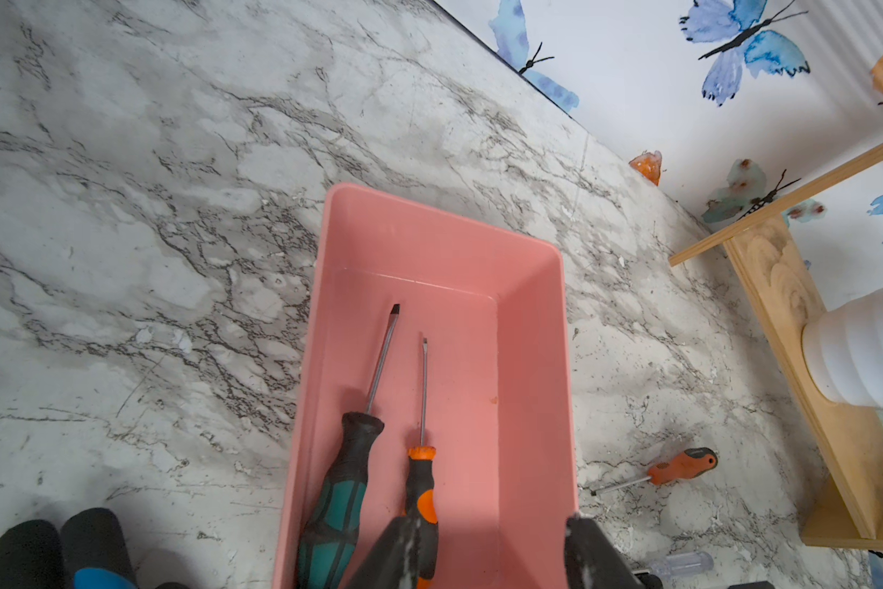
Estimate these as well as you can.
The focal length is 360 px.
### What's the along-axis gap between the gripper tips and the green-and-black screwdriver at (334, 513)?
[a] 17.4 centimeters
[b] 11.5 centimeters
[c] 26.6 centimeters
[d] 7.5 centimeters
[d]

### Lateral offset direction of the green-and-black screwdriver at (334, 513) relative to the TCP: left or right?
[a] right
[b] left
[b]

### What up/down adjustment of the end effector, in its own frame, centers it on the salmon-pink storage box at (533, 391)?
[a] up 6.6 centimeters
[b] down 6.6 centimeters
[b]

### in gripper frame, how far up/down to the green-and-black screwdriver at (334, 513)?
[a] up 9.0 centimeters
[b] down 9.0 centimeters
[b]

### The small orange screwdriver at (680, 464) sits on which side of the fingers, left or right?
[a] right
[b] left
[a]

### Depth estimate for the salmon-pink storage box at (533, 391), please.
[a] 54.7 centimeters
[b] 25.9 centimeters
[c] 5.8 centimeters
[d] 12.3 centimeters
[b]

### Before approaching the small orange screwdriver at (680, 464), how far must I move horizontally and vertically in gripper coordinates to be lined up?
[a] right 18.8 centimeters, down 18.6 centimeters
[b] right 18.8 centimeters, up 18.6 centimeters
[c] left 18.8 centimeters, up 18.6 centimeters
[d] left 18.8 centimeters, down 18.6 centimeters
[a]

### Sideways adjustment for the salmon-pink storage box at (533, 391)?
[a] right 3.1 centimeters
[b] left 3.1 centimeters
[a]

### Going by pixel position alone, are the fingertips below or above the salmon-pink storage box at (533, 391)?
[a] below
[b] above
[a]

